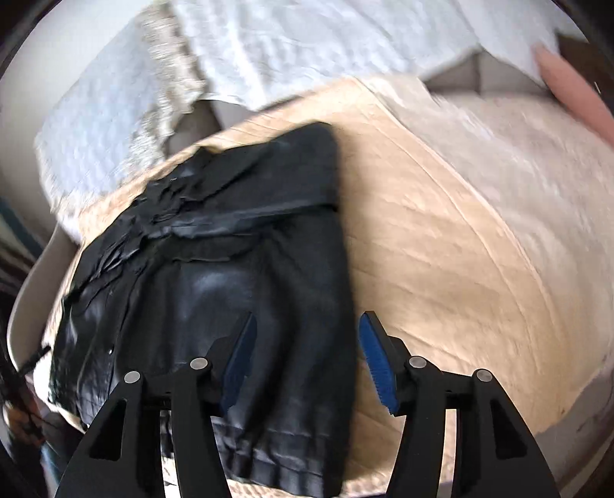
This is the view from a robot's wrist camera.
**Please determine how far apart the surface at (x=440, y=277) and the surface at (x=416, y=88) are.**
0.370 m.

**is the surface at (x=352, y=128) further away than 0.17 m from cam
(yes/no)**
Yes.

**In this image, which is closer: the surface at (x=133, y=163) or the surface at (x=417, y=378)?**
The surface at (x=417, y=378).

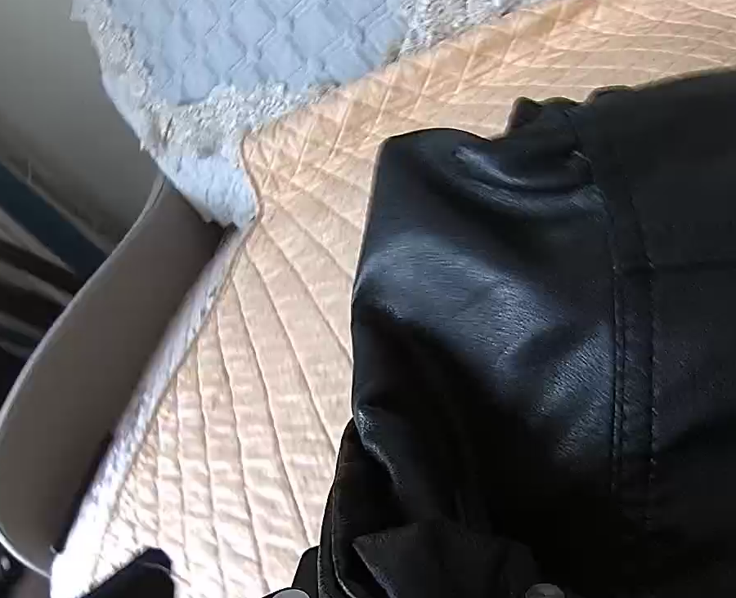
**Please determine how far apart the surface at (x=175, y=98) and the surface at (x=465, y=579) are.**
0.696 m.

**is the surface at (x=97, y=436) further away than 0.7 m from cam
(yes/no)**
No.

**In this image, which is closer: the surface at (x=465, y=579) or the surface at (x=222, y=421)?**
The surface at (x=465, y=579).

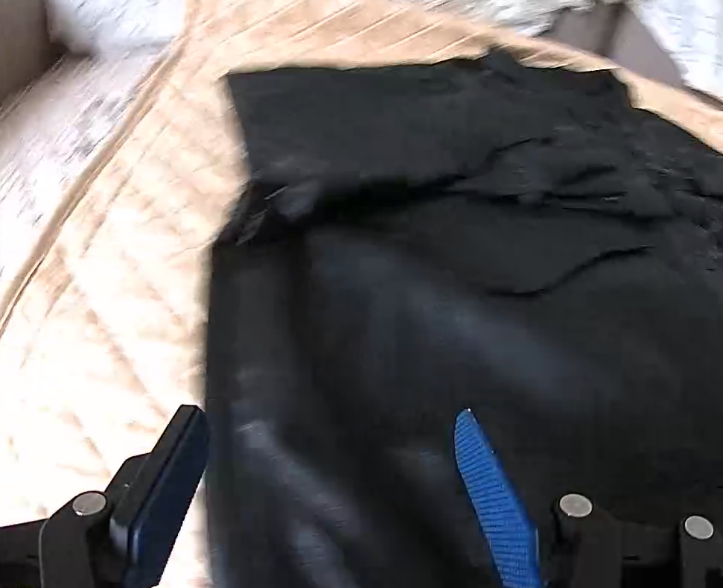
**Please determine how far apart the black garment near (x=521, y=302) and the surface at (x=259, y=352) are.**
0.113 m.

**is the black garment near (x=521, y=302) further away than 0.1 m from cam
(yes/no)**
Yes.

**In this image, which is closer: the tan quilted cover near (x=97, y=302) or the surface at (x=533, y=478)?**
The surface at (x=533, y=478).

